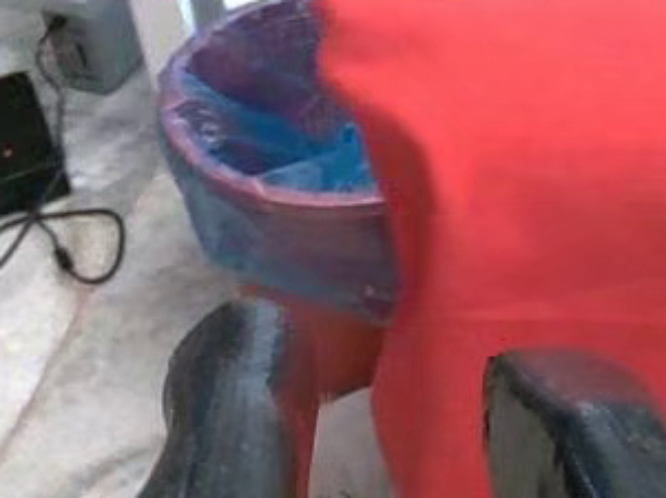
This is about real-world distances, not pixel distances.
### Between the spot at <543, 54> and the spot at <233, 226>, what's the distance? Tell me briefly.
About 35.5 centimetres apart.

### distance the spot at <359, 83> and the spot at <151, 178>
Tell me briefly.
Around 69.7 centimetres.

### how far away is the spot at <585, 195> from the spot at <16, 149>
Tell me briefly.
My estimate is 78.7 centimetres.

